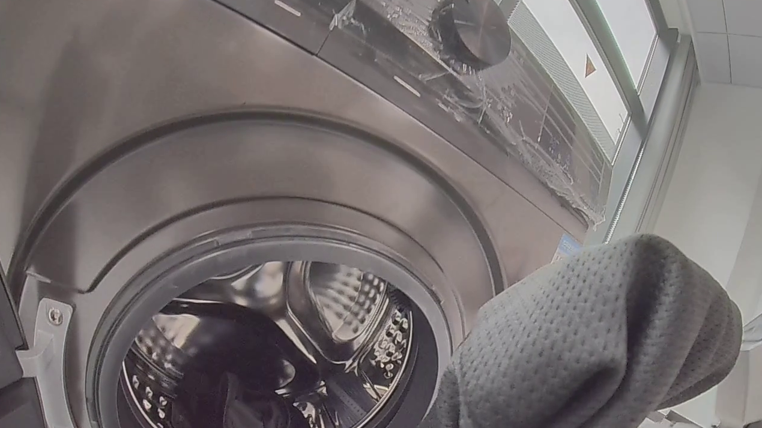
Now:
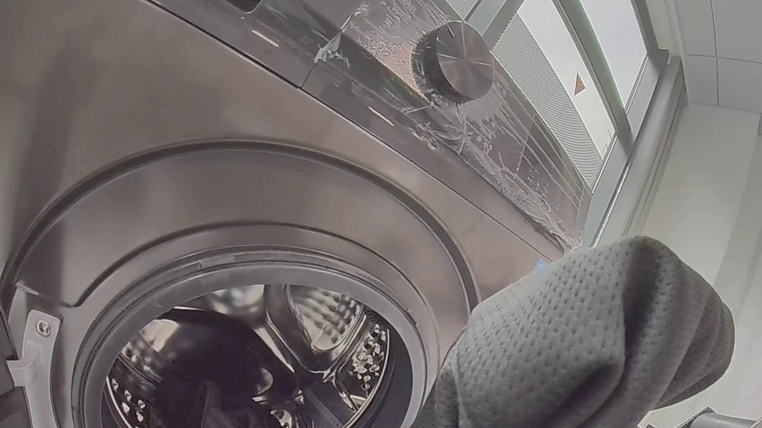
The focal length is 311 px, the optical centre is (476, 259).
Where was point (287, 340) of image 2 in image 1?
[308, 330]
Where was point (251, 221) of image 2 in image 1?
[270, 196]
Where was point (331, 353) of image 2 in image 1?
[353, 343]
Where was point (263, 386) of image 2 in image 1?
[285, 378]
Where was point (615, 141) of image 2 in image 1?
[628, 124]
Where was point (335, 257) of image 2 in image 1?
[356, 232]
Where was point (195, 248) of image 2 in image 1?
[212, 225]
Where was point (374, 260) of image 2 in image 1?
[397, 235]
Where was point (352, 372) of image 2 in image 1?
[374, 361]
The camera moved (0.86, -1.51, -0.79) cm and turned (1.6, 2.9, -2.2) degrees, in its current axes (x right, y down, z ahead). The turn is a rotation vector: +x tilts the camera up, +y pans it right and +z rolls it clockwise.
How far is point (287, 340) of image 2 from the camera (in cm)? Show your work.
In image 1: (308, 330)
Lens distortion: too large to triangulate
Depth by eye ≈ 48.8 cm
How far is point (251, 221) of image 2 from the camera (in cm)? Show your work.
In image 1: (270, 196)
Lens distortion: too large to triangulate
Depth by eye ≈ 16.8 cm
